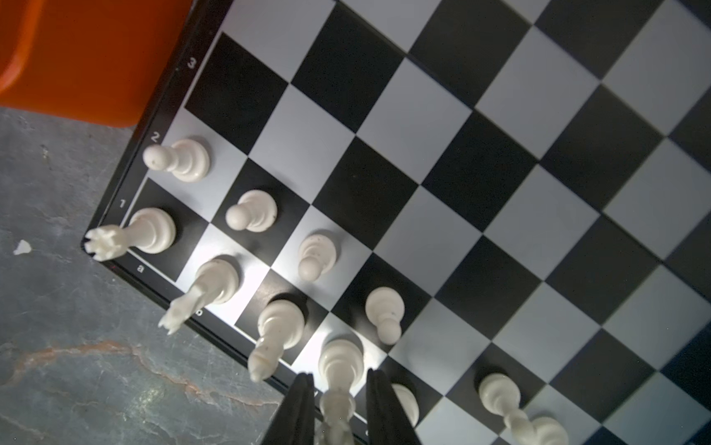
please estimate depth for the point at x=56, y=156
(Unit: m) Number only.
0.128
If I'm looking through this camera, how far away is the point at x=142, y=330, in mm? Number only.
142
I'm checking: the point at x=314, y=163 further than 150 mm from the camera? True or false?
False
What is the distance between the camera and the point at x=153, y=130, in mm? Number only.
111
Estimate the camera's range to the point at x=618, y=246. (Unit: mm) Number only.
117
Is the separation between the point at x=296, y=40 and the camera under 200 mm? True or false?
True
